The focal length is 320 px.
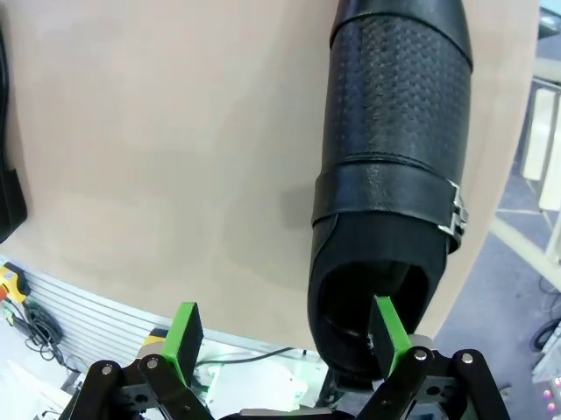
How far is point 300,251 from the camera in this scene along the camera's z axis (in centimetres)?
25.2

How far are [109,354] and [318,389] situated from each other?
0.531 meters

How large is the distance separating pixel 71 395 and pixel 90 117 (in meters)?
1.041

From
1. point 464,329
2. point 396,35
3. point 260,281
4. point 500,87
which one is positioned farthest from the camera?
point 464,329

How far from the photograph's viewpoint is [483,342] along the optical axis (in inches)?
56.00

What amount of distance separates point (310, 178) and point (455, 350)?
174.7cm

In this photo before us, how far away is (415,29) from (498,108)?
0.093 meters

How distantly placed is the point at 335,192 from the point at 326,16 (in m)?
0.115

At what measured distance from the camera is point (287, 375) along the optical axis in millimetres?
512

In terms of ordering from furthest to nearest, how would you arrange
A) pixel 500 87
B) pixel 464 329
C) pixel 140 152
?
pixel 464 329, pixel 140 152, pixel 500 87

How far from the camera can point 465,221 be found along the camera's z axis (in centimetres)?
14.0

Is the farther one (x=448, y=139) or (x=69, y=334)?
(x=69, y=334)

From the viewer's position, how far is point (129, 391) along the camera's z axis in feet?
0.277

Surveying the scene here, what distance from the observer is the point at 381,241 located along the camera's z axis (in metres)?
0.124

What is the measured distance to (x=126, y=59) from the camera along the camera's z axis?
7.89 inches

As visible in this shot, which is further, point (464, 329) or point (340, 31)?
point (464, 329)

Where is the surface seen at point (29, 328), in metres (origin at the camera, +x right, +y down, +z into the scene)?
(-0.732, 0.329, 0.680)

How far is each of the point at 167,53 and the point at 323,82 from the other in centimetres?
11.1

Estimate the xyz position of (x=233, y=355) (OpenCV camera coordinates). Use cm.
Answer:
(-8.5, 25.4, 53.9)

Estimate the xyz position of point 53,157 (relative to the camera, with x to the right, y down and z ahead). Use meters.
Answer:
(-0.225, -0.058, 0.256)

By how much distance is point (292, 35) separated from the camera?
17.7cm

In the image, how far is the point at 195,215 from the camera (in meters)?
0.254

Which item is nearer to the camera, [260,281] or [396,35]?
[396,35]
